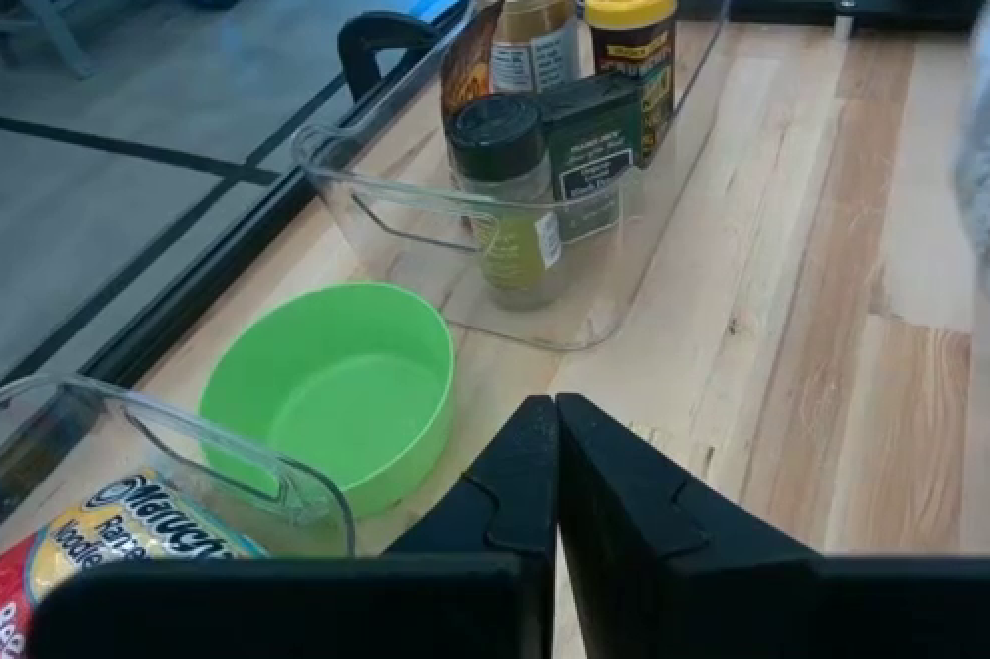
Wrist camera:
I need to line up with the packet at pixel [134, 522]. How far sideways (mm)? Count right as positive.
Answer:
-129
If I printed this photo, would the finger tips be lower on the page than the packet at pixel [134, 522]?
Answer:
no
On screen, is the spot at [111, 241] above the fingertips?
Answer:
yes
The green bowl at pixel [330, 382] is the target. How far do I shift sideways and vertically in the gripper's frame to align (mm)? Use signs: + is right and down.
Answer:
-102, 101
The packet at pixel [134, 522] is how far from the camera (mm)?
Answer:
208
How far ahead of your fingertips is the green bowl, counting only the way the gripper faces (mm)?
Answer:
214
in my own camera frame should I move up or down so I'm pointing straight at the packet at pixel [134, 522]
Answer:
down
